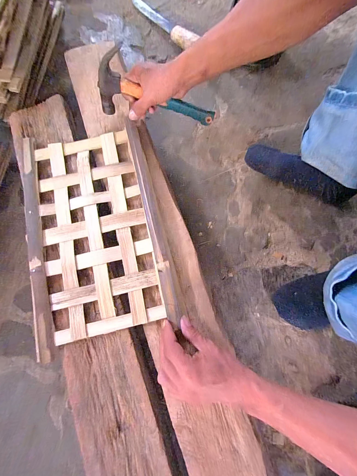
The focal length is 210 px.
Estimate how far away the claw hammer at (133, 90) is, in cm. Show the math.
Opposite edges: (106, 52), (207, 125)
Real size parallel to the image plane ≈ 22.3 cm
Size in the image = sqrt((207 - 106)^2 + (125 - 52)^2) = 125 px
Distance = focal length * real size / size in the image = 210 * 22.3 / 125 = 37.5 cm
